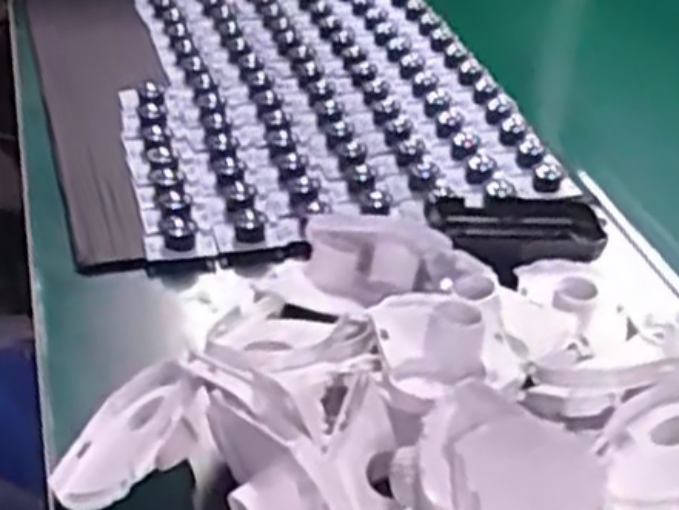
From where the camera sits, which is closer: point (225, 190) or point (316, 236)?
point (316, 236)

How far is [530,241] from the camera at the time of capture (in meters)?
0.671

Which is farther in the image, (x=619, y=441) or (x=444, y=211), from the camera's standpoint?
(x=444, y=211)

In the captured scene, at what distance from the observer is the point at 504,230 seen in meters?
0.678

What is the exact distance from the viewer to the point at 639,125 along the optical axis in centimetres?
148.7

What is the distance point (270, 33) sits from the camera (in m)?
0.886

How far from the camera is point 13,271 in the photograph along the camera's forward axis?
1.129 meters

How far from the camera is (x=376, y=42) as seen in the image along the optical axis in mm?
884

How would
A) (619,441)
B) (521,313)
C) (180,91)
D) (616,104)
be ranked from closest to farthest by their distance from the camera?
(619,441)
(521,313)
(180,91)
(616,104)

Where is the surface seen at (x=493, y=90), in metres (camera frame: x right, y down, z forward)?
(0.120, -0.128, 0.824)

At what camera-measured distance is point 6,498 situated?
0.859m

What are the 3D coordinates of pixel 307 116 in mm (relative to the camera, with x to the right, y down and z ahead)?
(-24, -103, 787)

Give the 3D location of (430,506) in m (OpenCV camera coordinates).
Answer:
(0.035, 0.096, 0.401)

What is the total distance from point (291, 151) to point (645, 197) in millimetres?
890

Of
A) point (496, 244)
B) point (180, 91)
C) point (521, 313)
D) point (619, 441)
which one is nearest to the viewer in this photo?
point (619, 441)

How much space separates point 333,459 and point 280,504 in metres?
0.033

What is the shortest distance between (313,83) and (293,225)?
0.180 metres

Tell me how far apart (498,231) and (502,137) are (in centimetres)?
12.2

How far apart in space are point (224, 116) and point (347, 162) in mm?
102

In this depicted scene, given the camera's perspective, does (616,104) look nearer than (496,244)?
No

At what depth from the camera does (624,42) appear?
1459mm

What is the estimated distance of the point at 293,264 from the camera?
63.5cm

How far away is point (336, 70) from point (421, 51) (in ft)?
0.265
